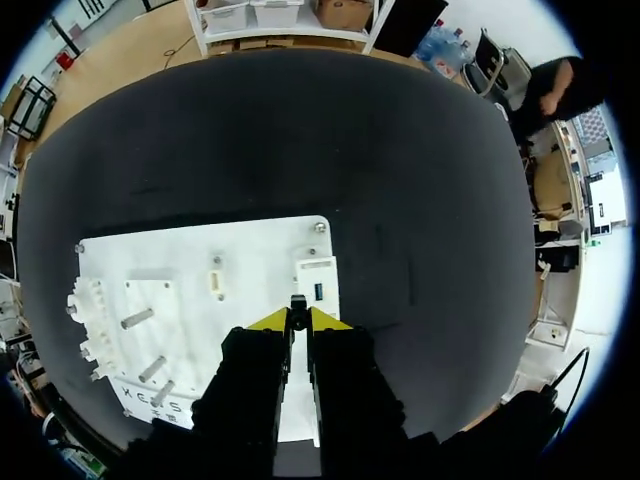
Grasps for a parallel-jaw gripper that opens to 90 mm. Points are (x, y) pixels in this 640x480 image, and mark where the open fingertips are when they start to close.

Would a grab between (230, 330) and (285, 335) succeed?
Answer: No

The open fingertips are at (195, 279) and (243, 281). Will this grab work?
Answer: Yes

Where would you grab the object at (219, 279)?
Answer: [[200, 279], [237, 281]]

